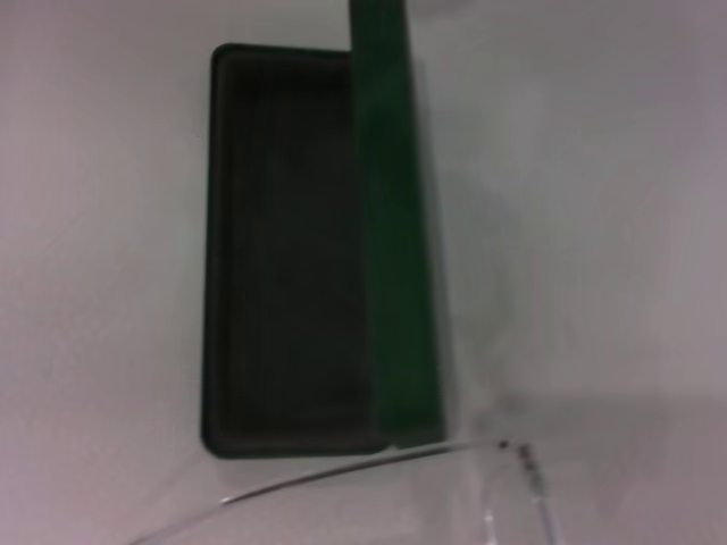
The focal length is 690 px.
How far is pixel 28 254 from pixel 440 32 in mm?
203

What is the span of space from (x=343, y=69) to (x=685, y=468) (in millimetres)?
218

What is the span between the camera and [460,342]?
27.6 cm

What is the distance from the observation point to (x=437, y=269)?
0.284 meters

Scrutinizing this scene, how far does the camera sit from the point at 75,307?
254 mm

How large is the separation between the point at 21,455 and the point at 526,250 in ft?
0.680

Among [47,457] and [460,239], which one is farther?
[460,239]

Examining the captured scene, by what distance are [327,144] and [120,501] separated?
0.517ft

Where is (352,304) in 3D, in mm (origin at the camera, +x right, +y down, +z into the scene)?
(-7, 12, 270)

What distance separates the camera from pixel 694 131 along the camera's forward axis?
333mm

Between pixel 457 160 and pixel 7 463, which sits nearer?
pixel 7 463

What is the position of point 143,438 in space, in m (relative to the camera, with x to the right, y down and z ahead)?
(-0.080, 0.058, 0.243)

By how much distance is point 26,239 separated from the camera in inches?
10.19

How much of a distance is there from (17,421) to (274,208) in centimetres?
11.9

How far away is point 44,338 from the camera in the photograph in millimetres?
248

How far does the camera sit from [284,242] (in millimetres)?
274

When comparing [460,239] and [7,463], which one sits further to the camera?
[460,239]

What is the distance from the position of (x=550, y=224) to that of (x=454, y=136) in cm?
5.7

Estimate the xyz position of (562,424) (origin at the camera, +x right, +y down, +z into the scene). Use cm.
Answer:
(7.5, 5.9, 27.2)

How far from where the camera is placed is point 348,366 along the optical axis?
0.262 metres

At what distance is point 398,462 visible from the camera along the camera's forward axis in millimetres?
255
